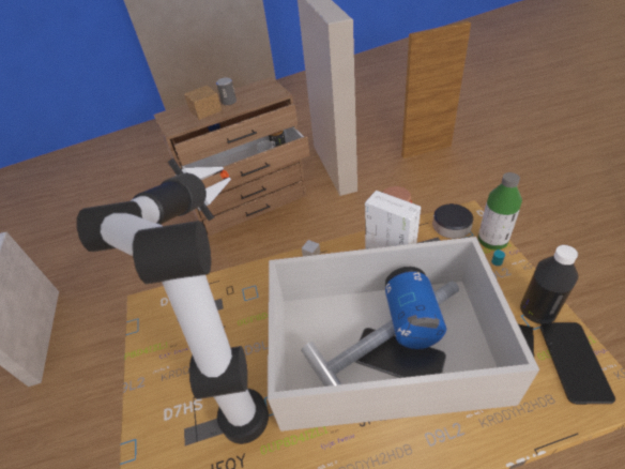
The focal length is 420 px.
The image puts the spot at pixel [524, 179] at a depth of 2424 mm.
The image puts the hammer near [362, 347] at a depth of 721 mm.
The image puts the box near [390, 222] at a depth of 772 mm.
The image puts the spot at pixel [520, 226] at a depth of 2170 mm.
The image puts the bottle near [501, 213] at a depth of 820 mm.
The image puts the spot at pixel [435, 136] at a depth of 2620 mm.
